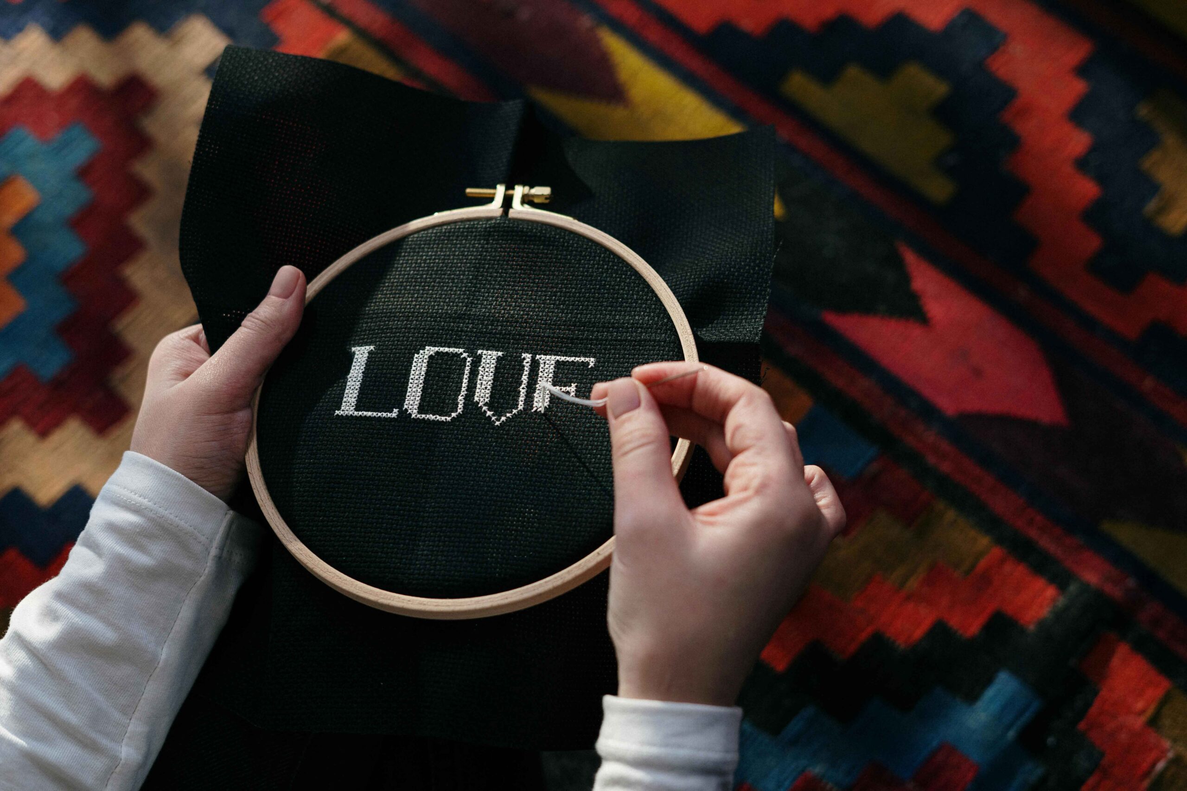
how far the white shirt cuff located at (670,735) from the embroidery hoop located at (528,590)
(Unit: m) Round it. approx. 0.10 m
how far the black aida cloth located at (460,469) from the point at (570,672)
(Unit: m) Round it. approx. 0.11 m
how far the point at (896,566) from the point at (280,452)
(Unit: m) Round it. approx. 0.42 m
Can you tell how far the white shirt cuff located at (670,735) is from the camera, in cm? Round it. approx. 35 cm
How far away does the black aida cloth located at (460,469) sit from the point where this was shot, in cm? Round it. approx. 43 cm
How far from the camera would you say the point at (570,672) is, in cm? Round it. approx. 43 cm
